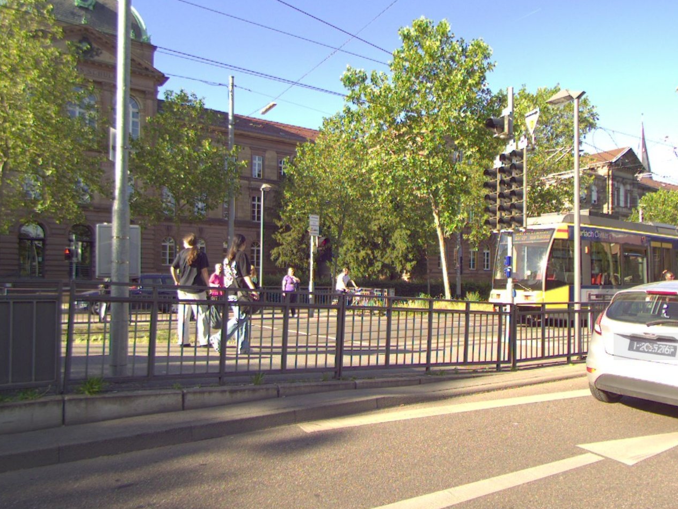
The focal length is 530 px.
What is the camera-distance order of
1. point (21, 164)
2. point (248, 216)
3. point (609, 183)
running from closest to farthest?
1. point (21, 164)
2. point (248, 216)
3. point (609, 183)

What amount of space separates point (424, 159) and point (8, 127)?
16873mm

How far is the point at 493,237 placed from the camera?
16.2 m

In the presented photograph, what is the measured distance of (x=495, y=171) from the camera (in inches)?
464

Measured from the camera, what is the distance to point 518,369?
7.48 metres

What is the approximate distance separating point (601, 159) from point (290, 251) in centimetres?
4503

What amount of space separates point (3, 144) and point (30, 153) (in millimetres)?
1163

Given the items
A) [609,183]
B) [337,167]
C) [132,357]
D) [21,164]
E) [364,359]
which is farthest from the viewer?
[609,183]

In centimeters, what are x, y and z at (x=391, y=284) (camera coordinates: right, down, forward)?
(362, 199, 3616)

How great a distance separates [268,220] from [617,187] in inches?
1916

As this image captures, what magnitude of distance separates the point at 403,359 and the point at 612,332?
280cm

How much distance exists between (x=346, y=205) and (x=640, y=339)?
27.3 meters

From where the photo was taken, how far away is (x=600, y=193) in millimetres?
70531

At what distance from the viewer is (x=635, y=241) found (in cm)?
1731

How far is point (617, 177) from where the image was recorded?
72.1m

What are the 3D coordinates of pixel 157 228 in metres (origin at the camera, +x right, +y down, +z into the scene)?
(-17.45, -2.40, 50.95)

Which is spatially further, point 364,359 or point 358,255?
point 358,255

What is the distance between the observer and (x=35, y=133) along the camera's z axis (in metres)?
22.0

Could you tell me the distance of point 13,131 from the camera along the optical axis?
70.3ft

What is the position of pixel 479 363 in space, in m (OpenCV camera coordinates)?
(2.08, 1.56, 7.79)

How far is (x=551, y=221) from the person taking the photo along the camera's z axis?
1503cm

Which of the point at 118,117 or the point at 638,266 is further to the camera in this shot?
the point at 638,266

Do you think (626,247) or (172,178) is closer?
(626,247)
